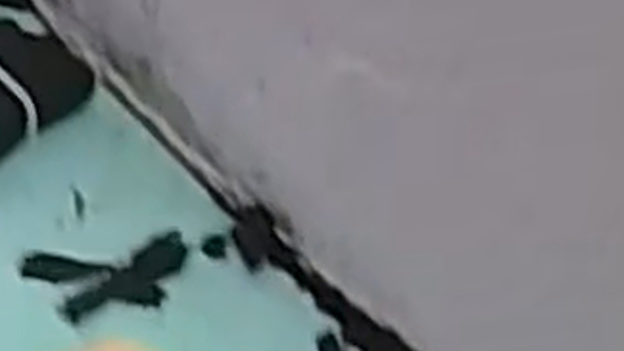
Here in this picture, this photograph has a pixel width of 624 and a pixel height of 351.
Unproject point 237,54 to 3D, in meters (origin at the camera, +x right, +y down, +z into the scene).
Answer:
(-0.027, -0.044, 0.499)

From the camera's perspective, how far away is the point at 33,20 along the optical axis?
1.813 feet

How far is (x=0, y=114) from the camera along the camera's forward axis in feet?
1.69

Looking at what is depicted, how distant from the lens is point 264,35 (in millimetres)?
486

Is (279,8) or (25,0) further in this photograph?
(25,0)

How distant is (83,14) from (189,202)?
0.09 m

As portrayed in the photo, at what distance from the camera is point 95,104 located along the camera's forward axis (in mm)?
544

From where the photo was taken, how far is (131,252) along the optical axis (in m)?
0.51

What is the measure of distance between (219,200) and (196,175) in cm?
1.7

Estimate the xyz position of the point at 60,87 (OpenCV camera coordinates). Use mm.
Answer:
(-98, -34, 533)

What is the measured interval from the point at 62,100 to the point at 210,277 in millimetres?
93

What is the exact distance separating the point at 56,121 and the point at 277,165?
0.296 ft

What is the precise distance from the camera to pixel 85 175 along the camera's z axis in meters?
0.53

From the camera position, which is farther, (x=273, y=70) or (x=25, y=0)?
(x=25, y=0)

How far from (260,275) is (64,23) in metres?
0.14

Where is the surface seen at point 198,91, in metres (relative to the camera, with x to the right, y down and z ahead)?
(-0.043, -0.032, 0.523)

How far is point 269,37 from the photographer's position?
0.48m

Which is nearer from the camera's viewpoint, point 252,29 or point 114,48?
point 252,29

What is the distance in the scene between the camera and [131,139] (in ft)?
1.78

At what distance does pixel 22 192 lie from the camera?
0.52 m

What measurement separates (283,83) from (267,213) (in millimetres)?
59
